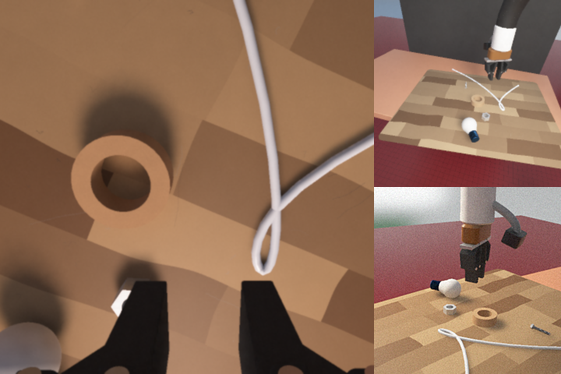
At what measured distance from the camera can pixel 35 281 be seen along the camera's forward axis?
0.742 ft

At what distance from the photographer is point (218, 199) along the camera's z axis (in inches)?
7.87

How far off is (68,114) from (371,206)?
185mm

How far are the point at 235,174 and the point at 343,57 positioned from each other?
8.4 cm

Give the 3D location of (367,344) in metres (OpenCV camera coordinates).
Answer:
(0.128, 0.111, 0.229)

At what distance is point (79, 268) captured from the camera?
22.1 cm

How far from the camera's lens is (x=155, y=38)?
0.173 meters

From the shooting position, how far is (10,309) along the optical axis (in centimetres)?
23.5

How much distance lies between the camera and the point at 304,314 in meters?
0.223

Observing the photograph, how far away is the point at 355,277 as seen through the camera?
0.695 feet

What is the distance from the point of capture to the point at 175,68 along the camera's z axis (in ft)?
0.581

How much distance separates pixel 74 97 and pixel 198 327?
0.168 meters

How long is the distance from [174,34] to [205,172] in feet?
0.248

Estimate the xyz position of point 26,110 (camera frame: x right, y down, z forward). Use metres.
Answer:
(-0.088, -0.042, 0.190)

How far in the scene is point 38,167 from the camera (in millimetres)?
200

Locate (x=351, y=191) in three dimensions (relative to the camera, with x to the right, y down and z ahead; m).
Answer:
(0.099, 0.003, 0.193)

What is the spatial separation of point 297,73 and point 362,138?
5.3cm
